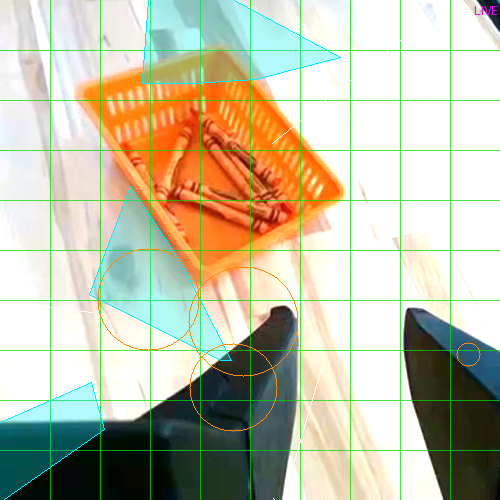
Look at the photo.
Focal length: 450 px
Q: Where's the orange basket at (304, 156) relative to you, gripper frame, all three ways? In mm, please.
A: 18 mm to the left; 7 mm up; 217 mm forward.
